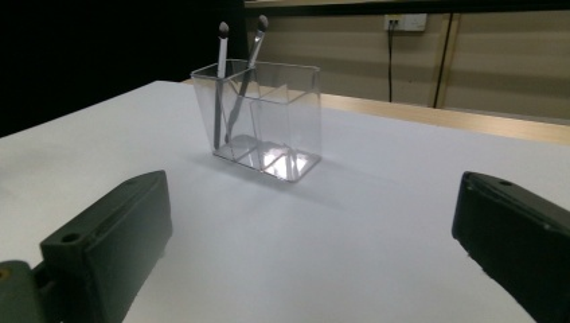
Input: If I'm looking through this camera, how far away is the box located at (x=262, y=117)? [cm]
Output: 27.1 cm
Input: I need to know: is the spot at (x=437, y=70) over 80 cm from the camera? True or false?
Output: True
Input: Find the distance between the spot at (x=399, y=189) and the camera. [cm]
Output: 27.2 cm
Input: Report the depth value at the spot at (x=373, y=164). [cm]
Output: 30.9 cm
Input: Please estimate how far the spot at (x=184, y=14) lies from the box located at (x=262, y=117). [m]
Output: 1.008 m
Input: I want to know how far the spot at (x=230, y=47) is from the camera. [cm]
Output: 130.8 cm
